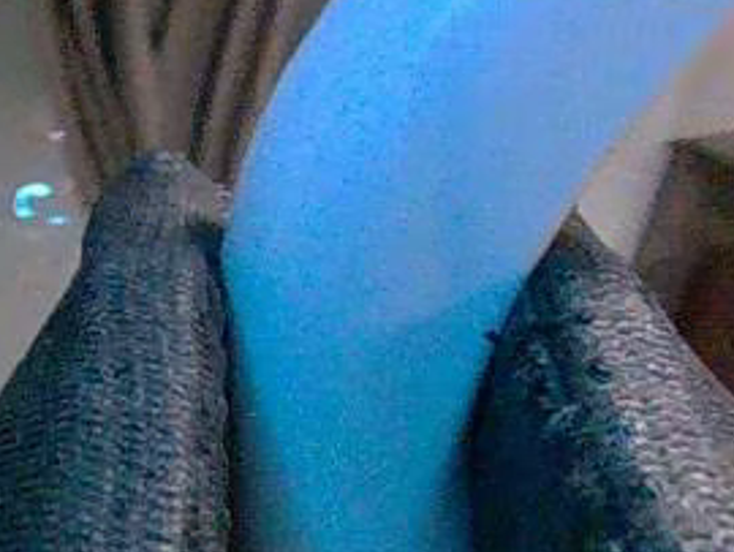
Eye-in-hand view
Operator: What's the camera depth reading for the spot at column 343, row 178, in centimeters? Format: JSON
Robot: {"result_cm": 7.1}
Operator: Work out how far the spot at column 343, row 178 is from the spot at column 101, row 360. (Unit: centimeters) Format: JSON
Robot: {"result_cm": 1.9}
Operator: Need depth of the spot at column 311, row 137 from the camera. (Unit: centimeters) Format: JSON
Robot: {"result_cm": 7.2}
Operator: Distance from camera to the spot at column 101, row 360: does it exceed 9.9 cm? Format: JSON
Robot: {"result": false}
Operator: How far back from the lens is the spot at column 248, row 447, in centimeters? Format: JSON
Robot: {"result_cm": 7.7}
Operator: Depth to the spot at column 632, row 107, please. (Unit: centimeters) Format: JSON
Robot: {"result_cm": 7.4}
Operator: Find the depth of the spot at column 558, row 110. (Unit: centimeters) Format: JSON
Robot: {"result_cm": 7.1}
